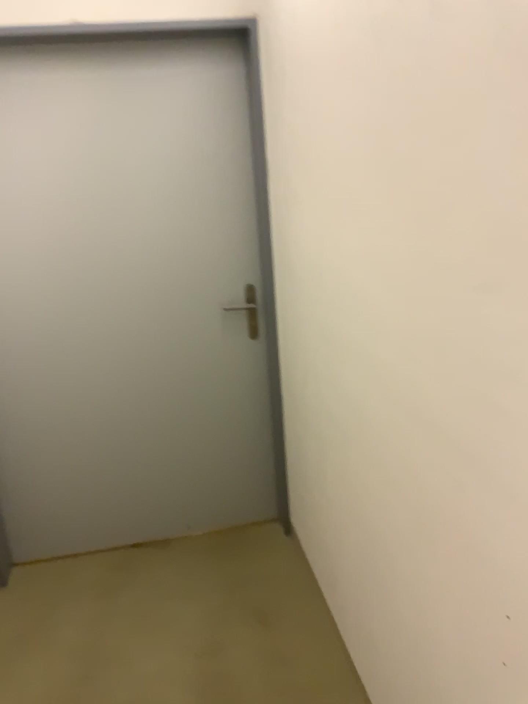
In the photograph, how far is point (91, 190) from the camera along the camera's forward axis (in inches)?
85.4

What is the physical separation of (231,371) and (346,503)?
3.06ft

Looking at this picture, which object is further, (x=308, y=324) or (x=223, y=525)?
(x=223, y=525)

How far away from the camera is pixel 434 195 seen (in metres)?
0.95

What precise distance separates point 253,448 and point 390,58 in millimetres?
1809

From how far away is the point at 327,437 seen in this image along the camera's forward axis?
5.87 feet

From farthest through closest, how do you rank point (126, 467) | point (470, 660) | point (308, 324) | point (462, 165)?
point (126, 467) > point (308, 324) > point (470, 660) > point (462, 165)

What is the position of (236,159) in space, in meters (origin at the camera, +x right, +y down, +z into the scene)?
(-0.10, -0.71, 2.26)

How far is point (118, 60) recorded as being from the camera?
2.07 meters

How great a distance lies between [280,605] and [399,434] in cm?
121

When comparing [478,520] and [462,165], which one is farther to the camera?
[478,520]

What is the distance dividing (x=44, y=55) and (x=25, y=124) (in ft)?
0.78

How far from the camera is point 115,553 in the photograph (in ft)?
8.26

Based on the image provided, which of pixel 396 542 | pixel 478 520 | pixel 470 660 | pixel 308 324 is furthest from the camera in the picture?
pixel 308 324

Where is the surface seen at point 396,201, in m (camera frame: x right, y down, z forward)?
(0.25, -0.27, 1.09)

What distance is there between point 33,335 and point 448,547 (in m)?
1.76

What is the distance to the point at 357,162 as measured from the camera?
127cm

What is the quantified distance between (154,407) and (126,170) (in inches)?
36.8

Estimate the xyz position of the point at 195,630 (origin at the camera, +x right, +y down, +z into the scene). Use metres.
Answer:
(-0.23, 0.99, 2.06)

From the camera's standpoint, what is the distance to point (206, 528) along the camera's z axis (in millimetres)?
2609

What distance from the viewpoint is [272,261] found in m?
2.20

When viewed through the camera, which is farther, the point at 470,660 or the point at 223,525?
the point at 223,525

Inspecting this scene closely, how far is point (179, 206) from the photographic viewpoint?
88.5 inches
